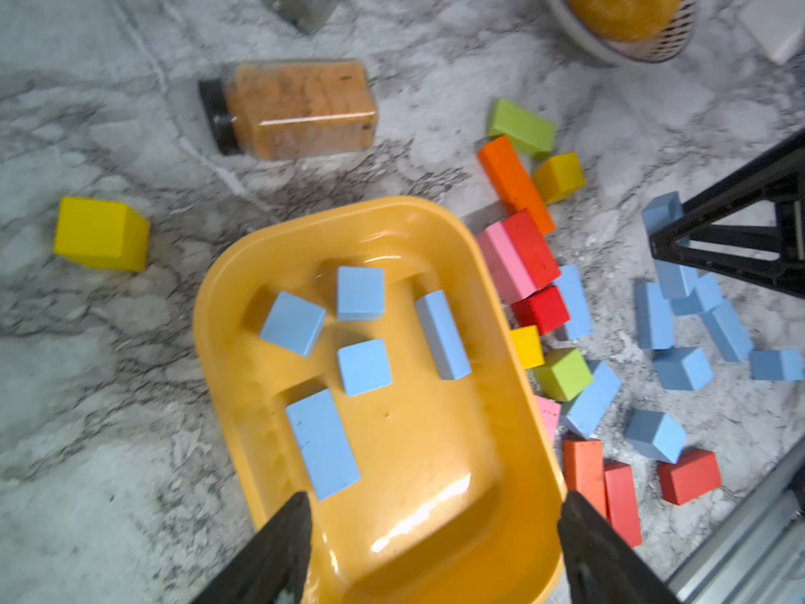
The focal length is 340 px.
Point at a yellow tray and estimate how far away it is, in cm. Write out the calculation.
Pixel: (226, 341)
Edges: (236, 471), (527, 380)
Size in pixels = sqrt((527 - 236)**2 + (471 - 380)**2) = 305 px
True size ~ 16.3 cm
Distance = focal length * true size / size in pixels = 340 * 16.3 / 305 = 18.2 cm
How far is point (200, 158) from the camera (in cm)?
23.3
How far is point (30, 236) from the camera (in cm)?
20.0
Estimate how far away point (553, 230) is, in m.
0.301
